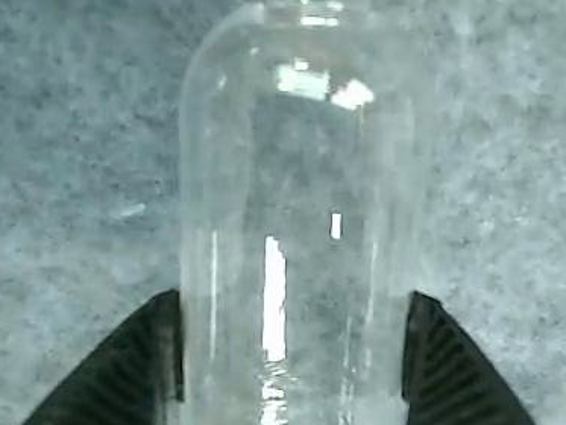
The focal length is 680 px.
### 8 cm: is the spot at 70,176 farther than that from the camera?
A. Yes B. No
A.

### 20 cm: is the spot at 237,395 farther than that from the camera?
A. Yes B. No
B.

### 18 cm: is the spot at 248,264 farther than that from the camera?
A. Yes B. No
B.

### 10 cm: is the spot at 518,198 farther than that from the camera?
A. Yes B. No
A.

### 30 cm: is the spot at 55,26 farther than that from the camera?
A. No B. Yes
A.

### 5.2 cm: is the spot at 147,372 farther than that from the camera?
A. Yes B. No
A.

